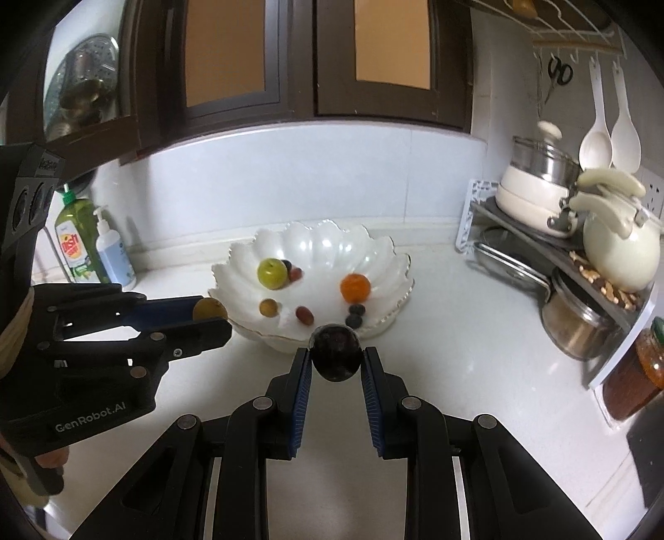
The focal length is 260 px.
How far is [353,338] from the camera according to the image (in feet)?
0.384

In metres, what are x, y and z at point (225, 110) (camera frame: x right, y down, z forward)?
(-0.253, -0.397, 0.441)

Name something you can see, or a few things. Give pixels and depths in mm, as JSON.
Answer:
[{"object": "dark plum", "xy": [335, 352], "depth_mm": 113}, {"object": "scalloped white bowl", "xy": [388, 249], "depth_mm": 401}]

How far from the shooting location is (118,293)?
11.7 cm

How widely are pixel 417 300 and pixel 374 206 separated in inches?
8.36

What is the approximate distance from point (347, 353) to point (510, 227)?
1.263 feet

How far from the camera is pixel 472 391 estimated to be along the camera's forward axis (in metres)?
0.257

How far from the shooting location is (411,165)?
446 millimetres

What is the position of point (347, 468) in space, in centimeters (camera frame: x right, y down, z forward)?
(1.1, 17.2, 19.6)

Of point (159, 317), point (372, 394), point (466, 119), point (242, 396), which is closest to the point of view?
point (372, 394)

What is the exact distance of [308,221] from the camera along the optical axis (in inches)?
19.43

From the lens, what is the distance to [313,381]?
0.279m

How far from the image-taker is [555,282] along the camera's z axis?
0.958 ft

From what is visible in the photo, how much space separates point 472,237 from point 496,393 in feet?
1.135

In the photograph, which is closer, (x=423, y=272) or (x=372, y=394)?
(x=372, y=394)

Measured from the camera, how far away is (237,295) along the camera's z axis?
364 millimetres

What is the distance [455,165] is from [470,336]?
0.351 m

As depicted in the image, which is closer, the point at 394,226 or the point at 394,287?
the point at 394,287
